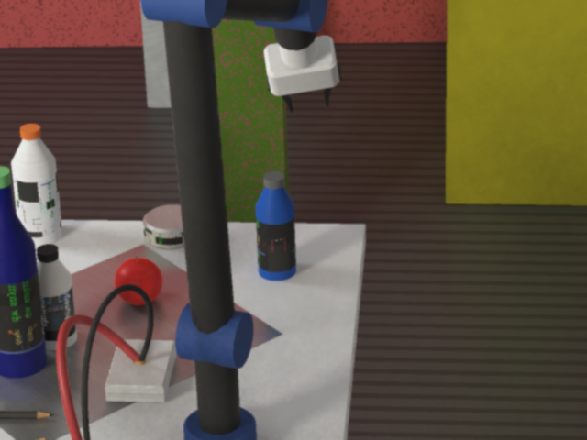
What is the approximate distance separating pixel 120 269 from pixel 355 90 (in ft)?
7.600

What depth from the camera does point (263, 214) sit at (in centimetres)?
303.7

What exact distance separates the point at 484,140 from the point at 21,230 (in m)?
2.017

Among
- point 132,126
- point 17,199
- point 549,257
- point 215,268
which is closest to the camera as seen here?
point 215,268

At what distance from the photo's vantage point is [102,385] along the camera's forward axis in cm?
285.9

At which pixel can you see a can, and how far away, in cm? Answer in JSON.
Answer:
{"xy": [164, 227], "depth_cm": 316.3}

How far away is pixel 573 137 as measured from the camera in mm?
4626

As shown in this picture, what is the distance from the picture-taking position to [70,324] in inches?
108.22

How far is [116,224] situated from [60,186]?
1.639 metres

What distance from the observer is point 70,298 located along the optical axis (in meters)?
2.918

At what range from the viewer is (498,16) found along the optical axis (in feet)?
14.760

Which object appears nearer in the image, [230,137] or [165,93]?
[230,137]

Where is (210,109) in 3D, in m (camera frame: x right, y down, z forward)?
(-0.097, -0.129, 2.449)

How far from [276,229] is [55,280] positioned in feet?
1.135

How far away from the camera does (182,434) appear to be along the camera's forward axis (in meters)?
2.756

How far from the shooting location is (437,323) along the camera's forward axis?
14.122ft

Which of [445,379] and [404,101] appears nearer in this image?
[445,379]

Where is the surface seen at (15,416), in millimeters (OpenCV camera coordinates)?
(-370, 261, 2789)
